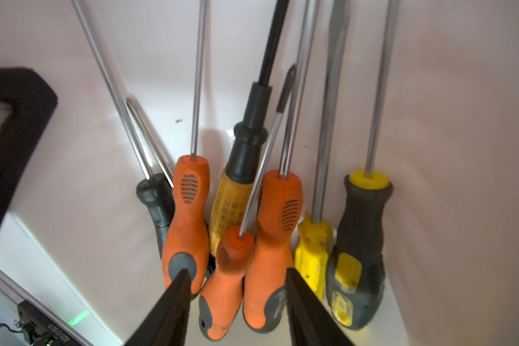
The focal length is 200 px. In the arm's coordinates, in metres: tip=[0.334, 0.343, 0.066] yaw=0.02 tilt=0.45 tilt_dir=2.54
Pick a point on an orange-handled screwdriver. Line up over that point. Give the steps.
Orange-handled screwdriver: pixel (289, 202)
Spot straight below the gripper: (257, 253)
Error right in the picture ~ 0.016 m
Error up in the picture ~ 0.030 m
Picture right, in the arm's axes = (cos(yaw), sin(yaw)) = (cos(0.02), sin(0.02)) = (1.000, 0.020)
Picture up, in the arm's axes = (-sin(yaw), cos(yaw)) = (-0.020, 1.000)
Move = error right * picture right + error up * picture up = 0.016 * (1.000, 0.020) + 0.030 * (-0.020, 1.000) = (0.015, 0.030) m
New position = tip + move = (0.334, 0.343) + (0.015, 0.030) = (0.349, 0.373) m
Length of the move = sqrt(0.015**2 + 0.030**2) = 0.034 m
Lined up to begin with (within 0.02 m)? 0.034 >= 0.02, so no
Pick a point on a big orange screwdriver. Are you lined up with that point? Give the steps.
Big orange screwdriver: pixel (220, 298)
Spot straight below the gripper: (257, 253)
Error right in the picture ~ -0.021 m
Error up in the picture ~ -0.029 m
Picture right, in the arm's axes = (cos(yaw), sin(yaw)) = (cos(0.02), sin(0.02)) = (1.000, 0.020)
Picture up, in the arm's axes = (-sin(yaw), cos(yaw)) = (-0.020, 1.000)
Move = error right * picture right + error up * picture up = -0.021 * (1.000, 0.020) + (-0.029) * (-0.020, 1.000) = (-0.020, -0.029) m
New position = tip + move = (0.334, 0.343) + (-0.020, -0.029) = (0.314, 0.314) m
Length of the move = sqrt((-0.020)**2 + (-0.029)**2) = 0.035 m
Lined up (within 0.02 m)? 0.035 >= 0.02, so no
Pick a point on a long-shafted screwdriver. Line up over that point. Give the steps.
Long-shafted screwdriver: pixel (356, 273)
Spot straight below the gripper: (257, 253)
Error right in the picture ~ 0.049 m
Error up in the picture ~ -0.001 m
Picture right, in the arm's axes = (cos(yaw), sin(yaw)) = (cos(0.02), sin(0.02)) = (1.000, 0.020)
Picture up, in the arm's axes = (-sin(yaw), cos(yaw)) = (-0.020, 1.000)
Move = error right * picture right + error up * picture up = 0.049 * (1.000, 0.020) + (-0.001) * (-0.020, 1.000) = (0.049, 0.000) m
New position = tip + move = (0.334, 0.343) + (0.049, 0.000) = (0.383, 0.343) m
Length of the move = sqrt(0.049**2 + 0.000**2) = 0.049 m
Lined up to begin with (within 0.02 m)? 0.049 >= 0.02, so no
